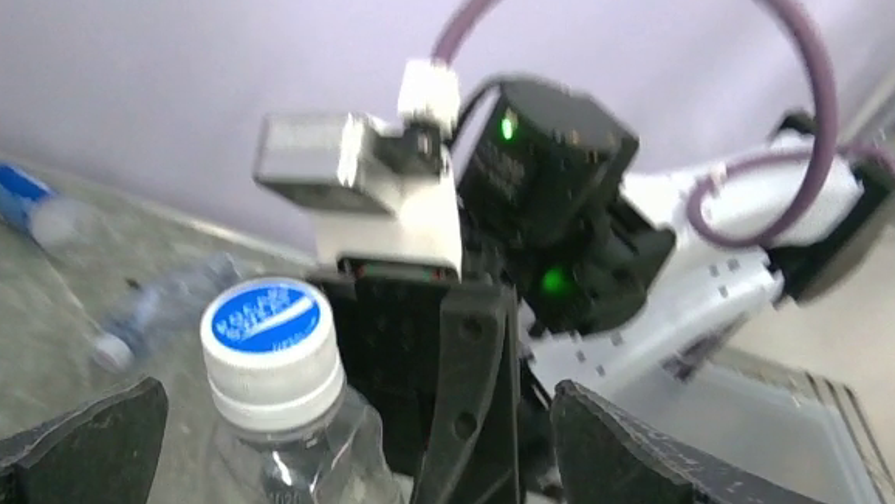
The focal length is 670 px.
### The white cap near (273,366) sits toward which compass direction, east or west, if this photo was taken with the camera level and looking north?
west

### Cutting the print down the middle and keeping only the right piece, would you still have most of the white cap near (273,366)?
no

